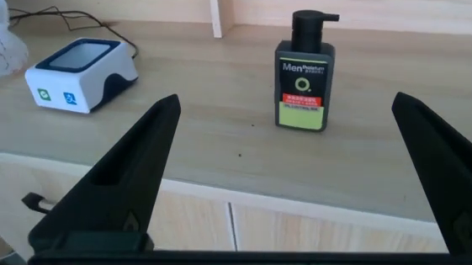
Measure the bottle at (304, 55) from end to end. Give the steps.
Real size: about 13.3 cm
Opposite edges: (297, 128), (309, 10)
Apparent size = sqrt((309 - 297)^2 + (128 - 10)^2) = 119 px
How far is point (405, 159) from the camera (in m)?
0.293
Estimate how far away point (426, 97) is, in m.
0.393
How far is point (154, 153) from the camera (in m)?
0.093
